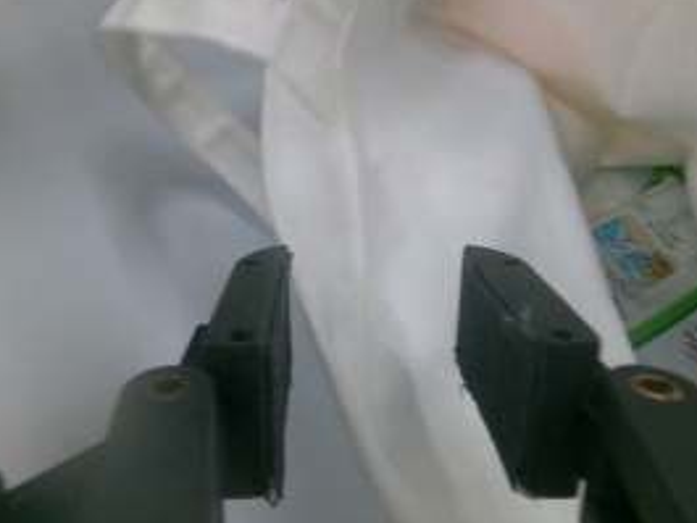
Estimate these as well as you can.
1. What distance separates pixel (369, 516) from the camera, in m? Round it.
0.18 metres
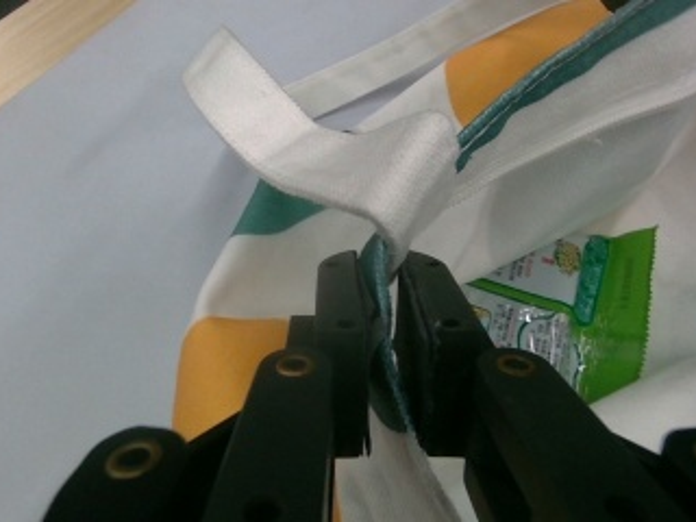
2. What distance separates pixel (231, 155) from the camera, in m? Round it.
0.26 metres
